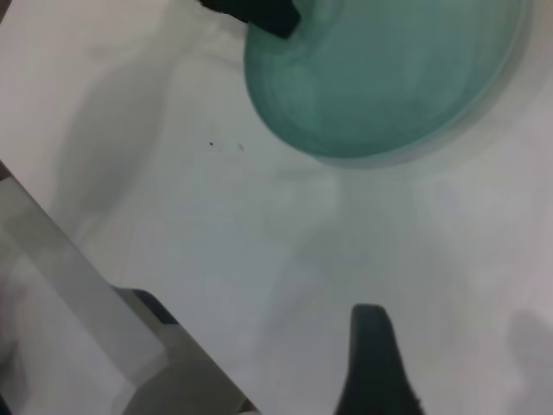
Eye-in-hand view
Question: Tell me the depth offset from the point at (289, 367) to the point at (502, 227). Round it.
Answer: About -2 inches

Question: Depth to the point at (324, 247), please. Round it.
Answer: About 15 inches

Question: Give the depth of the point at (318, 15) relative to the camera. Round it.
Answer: About 16 inches

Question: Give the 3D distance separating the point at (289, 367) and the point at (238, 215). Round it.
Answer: About 5 inches

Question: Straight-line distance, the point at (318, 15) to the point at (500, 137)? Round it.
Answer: About 7 inches

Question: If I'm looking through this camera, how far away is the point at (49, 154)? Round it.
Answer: About 22 inches

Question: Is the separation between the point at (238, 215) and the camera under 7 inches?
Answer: No

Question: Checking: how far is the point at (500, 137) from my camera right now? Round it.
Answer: About 13 inches

